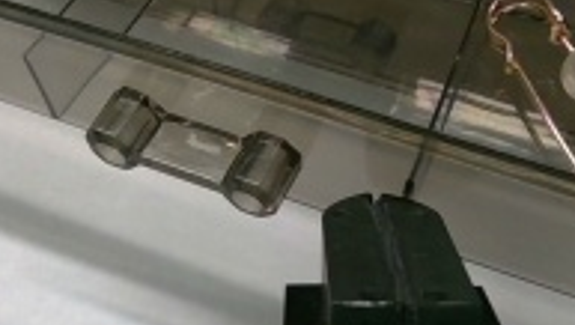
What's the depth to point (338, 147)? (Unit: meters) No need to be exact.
~0.09 meters
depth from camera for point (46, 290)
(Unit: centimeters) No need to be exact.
~14 centimeters
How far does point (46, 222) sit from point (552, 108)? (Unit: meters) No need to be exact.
~0.13 meters
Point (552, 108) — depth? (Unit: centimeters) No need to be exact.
~17 centimeters
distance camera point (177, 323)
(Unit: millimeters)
~139 millimeters
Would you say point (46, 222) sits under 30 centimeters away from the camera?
Yep
